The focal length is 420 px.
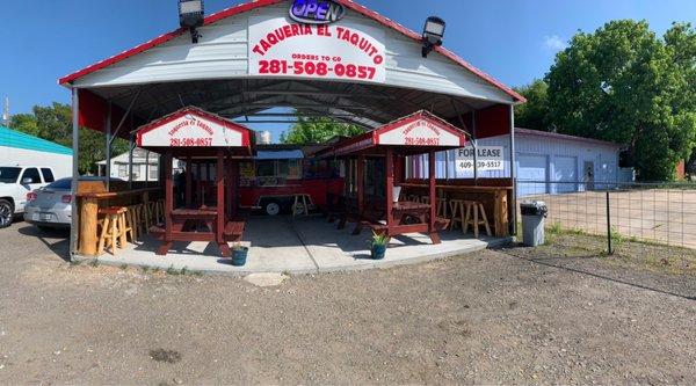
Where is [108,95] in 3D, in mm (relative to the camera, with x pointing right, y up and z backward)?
(-5104, 2076, -9008)

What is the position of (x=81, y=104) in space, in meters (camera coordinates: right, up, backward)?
(-5.11, 1.69, -8.12)

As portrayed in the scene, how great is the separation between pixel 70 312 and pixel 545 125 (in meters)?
32.3

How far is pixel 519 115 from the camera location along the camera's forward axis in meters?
33.3

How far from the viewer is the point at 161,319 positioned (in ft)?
15.9

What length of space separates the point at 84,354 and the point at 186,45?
5.58m

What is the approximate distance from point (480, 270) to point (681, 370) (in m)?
3.47

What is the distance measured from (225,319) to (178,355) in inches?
37.2

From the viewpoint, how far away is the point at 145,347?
4.10 meters

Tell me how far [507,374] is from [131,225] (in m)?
8.04

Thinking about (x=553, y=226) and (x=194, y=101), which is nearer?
(x=553, y=226)

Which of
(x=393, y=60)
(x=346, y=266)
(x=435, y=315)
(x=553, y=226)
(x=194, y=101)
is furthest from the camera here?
(x=194, y=101)

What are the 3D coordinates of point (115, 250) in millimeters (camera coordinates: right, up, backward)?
(-4176, -1041, -7590)

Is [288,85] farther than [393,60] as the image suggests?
Yes

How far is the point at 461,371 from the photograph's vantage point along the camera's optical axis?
364 centimetres

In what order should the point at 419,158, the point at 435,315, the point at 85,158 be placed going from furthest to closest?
the point at 85,158, the point at 419,158, the point at 435,315

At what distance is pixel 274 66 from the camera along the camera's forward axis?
304 inches

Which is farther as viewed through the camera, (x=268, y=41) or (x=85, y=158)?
(x=85, y=158)

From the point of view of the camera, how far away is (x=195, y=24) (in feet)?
24.0

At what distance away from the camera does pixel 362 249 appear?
8.33 metres

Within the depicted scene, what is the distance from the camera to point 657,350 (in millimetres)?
3912

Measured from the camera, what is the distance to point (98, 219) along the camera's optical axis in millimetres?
7672

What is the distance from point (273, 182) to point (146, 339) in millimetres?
11207
